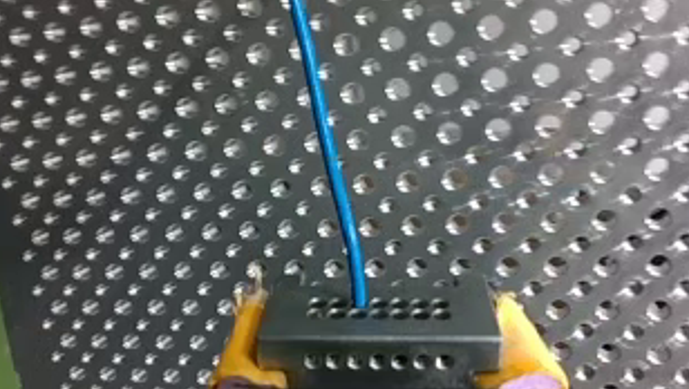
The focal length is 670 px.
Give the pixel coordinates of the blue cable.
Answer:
(325, 135)

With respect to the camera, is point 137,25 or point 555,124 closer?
point 555,124

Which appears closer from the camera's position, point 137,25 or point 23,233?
point 137,25

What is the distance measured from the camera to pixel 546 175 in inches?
10.89

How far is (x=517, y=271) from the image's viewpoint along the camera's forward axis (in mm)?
289

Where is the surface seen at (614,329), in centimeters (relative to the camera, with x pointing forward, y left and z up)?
(28.4, -11.6, -5.8)

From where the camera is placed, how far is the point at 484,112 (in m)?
0.276

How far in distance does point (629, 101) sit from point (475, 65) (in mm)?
61

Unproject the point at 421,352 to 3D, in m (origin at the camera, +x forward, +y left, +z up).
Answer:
(0.108, -0.012, -0.026)

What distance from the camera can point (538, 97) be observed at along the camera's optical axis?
0.268 meters

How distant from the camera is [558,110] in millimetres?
267

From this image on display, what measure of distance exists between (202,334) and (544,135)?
0.646 feet

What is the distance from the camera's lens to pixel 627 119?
0.856ft

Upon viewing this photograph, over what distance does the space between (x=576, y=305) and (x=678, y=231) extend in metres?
0.051

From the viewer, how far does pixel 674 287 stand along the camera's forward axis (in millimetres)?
272

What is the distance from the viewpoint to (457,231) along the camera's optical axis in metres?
0.294

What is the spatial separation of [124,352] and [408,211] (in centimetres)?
18.0

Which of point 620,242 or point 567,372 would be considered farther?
point 567,372

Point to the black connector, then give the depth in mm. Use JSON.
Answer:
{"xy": [379, 336], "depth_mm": 108}
